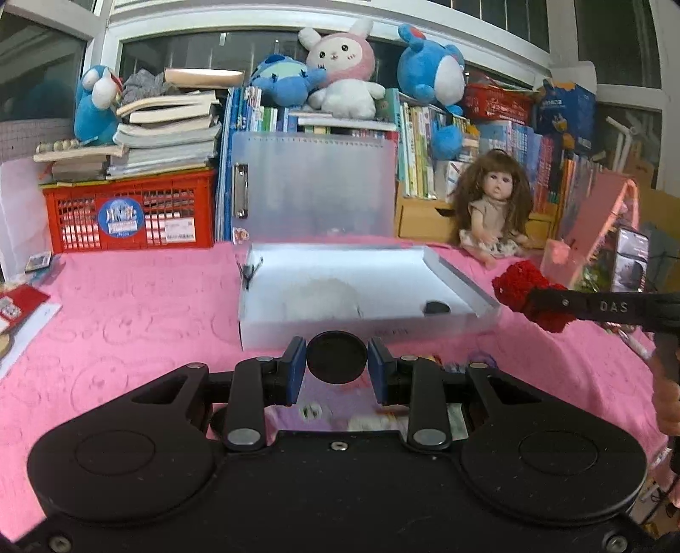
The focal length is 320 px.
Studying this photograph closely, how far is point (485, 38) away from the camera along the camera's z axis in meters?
0.677

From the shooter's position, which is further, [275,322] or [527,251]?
[527,251]

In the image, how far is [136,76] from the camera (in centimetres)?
43.5

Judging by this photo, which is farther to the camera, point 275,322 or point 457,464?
point 275,322

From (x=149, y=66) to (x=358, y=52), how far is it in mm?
562

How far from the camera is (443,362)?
297mm

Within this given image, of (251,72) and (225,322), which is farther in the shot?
(251,72)

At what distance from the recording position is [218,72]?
483 millimetres

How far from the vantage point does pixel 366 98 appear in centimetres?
60.9

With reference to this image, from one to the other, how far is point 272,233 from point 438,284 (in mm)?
309

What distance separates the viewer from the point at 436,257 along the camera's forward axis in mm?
505

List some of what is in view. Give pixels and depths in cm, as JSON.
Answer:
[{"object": "white fluffy toy", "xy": [319, 297], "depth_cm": 33.9}, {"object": "binder clip", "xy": [248, 271], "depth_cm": 39.2}, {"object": "red crate", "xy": [127, 207], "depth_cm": 49.1}, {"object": "flat black round disc", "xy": [336, 356], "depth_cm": 13.7}, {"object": "open translucent box", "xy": [468, 280], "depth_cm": 41.8}]

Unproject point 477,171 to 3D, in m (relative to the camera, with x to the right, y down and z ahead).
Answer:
(0.294, -0.205, 0.608)

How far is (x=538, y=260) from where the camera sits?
0.606 metres

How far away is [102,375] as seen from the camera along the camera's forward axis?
0.223m

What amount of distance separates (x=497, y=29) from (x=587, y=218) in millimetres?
681

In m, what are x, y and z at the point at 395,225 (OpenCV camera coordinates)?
(0.120, -0.090, 0.664)

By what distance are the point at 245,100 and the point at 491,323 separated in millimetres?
528
